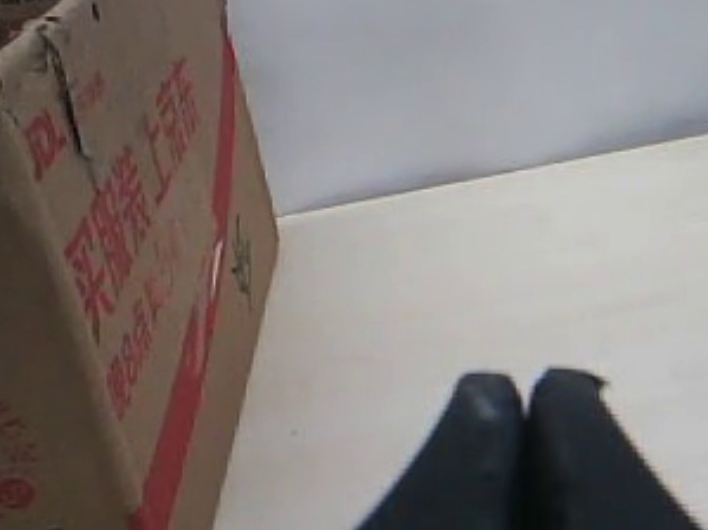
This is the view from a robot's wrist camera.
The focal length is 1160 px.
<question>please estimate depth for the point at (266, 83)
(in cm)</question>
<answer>66.9cm</answer>
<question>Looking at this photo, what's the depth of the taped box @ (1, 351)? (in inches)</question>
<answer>12.8in</answer>
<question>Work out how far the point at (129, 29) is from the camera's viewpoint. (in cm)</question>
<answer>39.9cm</answer>
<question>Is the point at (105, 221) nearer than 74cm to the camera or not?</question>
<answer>yes</answer>
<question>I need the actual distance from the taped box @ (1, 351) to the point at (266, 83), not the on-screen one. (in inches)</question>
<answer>14.4in</answer>
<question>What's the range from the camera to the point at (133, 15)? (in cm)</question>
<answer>40.6cm</answer>
